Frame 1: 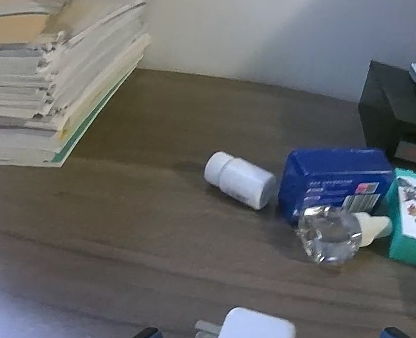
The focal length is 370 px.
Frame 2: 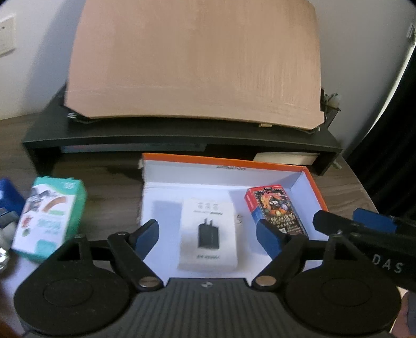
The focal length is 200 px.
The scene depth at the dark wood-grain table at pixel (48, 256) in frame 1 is 268 millimeters.
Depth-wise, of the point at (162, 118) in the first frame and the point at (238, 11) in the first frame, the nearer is the point at (162, 118) in the first frame.
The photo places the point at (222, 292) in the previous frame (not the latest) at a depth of 247 millimeters.
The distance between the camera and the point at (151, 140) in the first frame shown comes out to 403 millimeters.
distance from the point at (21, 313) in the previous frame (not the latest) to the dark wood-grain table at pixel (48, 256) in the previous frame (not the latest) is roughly 53 millimeters
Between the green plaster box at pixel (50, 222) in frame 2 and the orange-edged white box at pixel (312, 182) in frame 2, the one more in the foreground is the green plaster box.
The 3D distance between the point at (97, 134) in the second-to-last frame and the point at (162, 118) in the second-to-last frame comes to 79 millimeters.
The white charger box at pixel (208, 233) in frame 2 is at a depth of 190 millimeters.
